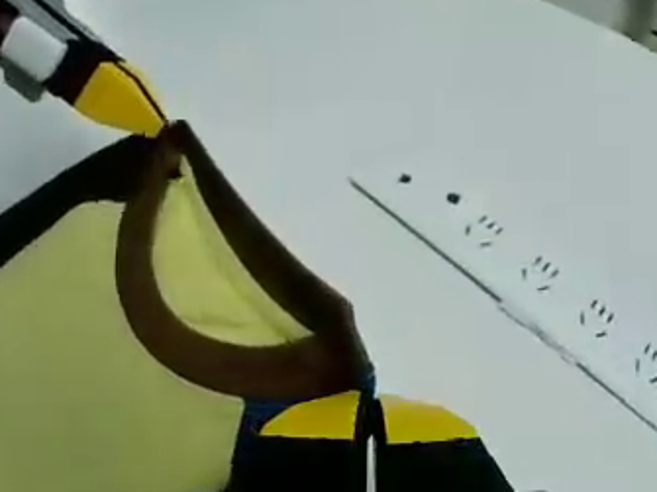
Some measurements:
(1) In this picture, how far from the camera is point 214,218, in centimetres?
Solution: 20.0
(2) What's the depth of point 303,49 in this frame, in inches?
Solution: 16.0
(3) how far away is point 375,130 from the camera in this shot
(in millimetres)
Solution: 305
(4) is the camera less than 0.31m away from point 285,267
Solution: Yes.
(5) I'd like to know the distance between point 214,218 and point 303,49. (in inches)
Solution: 11.2
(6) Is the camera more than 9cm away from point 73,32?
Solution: Yes.
